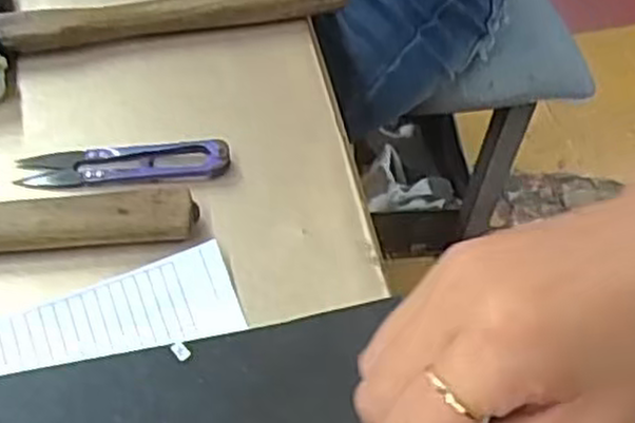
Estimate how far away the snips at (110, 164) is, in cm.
39.3
